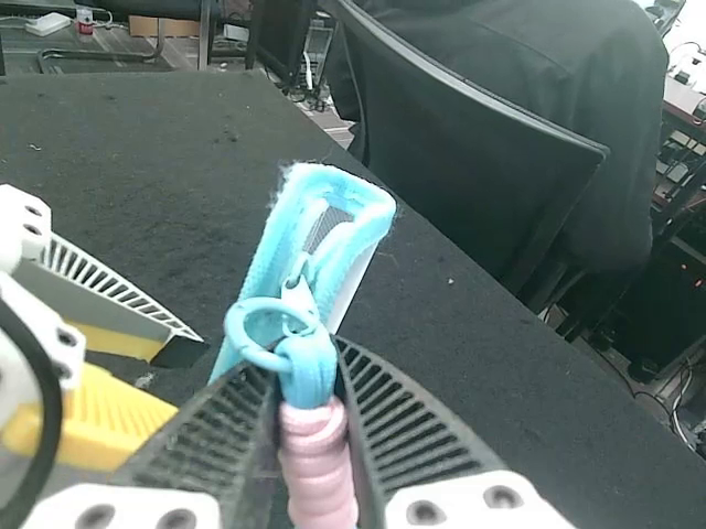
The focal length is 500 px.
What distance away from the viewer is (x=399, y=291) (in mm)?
459

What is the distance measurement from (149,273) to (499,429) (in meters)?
0.296

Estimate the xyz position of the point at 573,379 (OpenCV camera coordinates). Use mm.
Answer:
(203, 106, 448)

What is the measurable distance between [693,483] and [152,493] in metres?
0.479

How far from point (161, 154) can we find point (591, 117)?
1.560 ft

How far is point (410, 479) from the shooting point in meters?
0.085

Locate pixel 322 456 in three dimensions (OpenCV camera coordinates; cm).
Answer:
(-0.5, 4.5, 11.6)

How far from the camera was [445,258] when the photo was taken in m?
0.514

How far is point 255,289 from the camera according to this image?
0.517 ft

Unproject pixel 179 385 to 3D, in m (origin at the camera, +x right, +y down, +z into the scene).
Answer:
(-0.110, 0.083, 0.333)

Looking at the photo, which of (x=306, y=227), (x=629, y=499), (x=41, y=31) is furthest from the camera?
(x=41, y=31)

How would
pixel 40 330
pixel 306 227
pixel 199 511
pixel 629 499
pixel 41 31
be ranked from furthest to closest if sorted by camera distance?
1. pixel 41 31
2. pixel 629 499
3. pixel 306 227
4. pixel 40 330
5. pixel 199 511

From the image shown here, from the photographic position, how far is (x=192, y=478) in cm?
8.4

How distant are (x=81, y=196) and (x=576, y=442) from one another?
455 mm

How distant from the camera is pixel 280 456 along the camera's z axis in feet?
0.383

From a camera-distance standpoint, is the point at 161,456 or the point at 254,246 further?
the point at 254,246

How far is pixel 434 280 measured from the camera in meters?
0.485

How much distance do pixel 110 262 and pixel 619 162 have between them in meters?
0.552

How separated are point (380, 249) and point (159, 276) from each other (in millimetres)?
208

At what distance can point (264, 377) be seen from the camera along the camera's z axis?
11.5cm

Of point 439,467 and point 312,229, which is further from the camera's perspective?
point 312,229

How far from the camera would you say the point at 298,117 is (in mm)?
630
